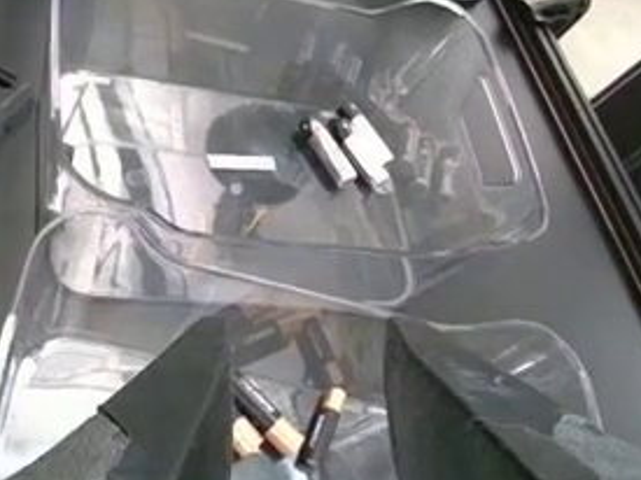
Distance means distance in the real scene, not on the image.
As the crow flies, the spot at (320, 271) to the spot at (178, 325) is 9.1 centimeters.
The depth of the spot at (530, 462) is 6.5 centimeters.
Seen from the camera, of the spot at (320, 271) and the spot at (68, 315) the further one is the spot at (320, 271).
Comparing how far the spot at (5, 180) and the spot at (127, 439) are from the camera, the nearer is the spot at (127, 439).
For the spot at (178, 325) versus the spot at (567, 164), the deeper object is the spot at (567, 164).
The Euclidean distance from the spot at (5, 180) to the spot at (127, 439) measures 36.3 centimeters.
The segment joining the spot at (567, 164) and the spot at (530, 462) has a length of 58.3 centimeters.
